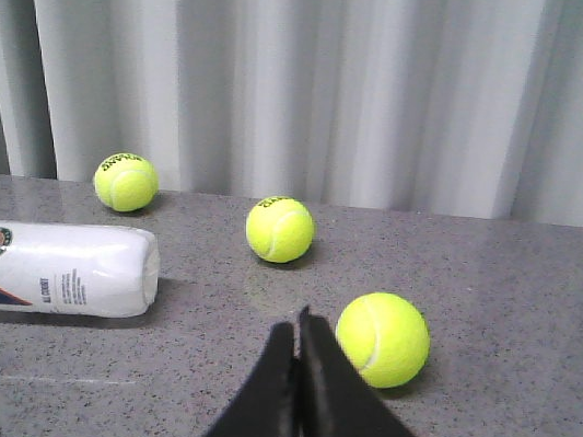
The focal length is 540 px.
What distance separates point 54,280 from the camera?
418mm

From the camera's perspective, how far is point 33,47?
654 millimetres

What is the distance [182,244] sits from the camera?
0.572m

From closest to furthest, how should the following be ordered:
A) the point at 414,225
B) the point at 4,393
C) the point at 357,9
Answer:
the point at 4,393 < the point at 357,9 < the point at 414,225

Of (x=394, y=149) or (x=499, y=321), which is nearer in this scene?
(x=499, y=321)

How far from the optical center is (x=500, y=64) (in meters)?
0.616

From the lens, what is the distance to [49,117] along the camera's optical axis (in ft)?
2.295

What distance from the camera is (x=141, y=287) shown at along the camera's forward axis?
43.1cm

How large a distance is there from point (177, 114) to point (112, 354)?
0.327m

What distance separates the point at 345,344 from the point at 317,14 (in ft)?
1.291

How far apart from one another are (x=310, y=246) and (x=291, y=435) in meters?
0.510

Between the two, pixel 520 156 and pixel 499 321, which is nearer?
pixel 499 321

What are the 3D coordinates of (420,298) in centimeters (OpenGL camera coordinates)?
(12.1, -7.5, -50.8)

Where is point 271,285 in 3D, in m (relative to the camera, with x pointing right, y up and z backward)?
(-0.019, -0.064, -0.513)

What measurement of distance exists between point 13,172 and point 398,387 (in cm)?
57.1

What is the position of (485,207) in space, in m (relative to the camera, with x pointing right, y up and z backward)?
(0.246, 0.014, -0.686)

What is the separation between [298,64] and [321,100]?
0.055 metres

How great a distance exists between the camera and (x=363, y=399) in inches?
3.22

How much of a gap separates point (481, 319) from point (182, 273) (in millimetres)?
281

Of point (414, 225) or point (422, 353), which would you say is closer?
point (422, 353)

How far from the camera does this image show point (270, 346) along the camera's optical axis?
0.328ft

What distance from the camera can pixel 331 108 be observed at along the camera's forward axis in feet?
2.178

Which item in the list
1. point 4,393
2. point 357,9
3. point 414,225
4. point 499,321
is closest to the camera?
point 4,393
